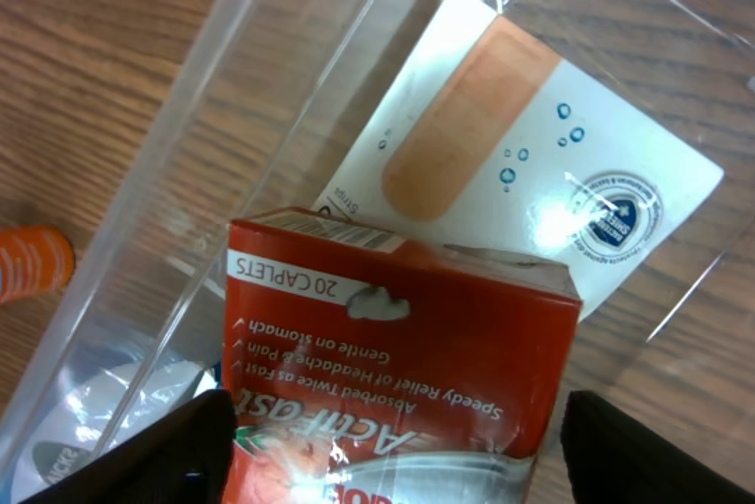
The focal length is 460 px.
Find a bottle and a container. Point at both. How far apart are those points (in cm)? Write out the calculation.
Bottle: at (9, 265), depth ≈ 15.8 cm
Container: at (708, 368), depth ≈ 15.4 cm
Offset in the image plane ≈ 24.6 cm
Depth offset = 15.8 − 15.4 = 0.4 cm
Distance = √(offset in the image plane² + depth offset²) = √(24.6² + 0.4²) = 24.6 cm
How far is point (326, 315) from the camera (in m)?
0.095
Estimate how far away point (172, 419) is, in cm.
7.7
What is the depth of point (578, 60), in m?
0.145
